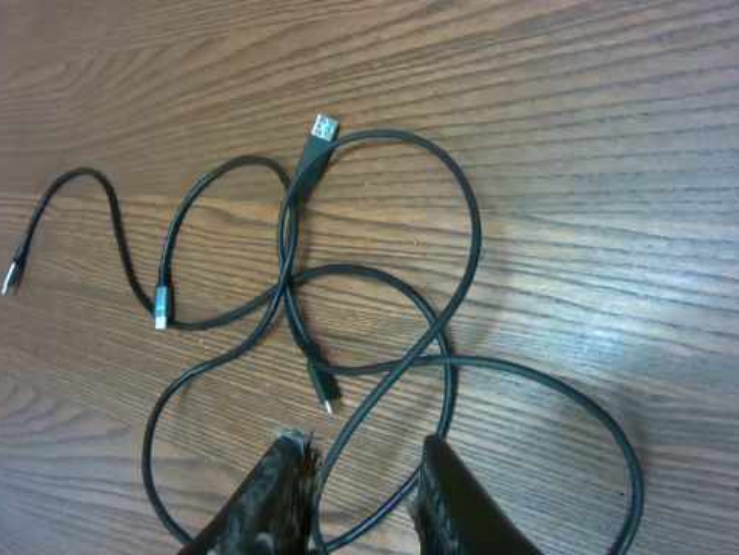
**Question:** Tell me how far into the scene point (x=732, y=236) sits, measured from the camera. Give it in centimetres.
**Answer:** 19.8

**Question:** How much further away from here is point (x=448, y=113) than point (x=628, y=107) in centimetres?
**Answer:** 4.2

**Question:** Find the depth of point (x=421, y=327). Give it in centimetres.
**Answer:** 25.5

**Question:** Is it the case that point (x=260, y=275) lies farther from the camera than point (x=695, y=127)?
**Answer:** Yes

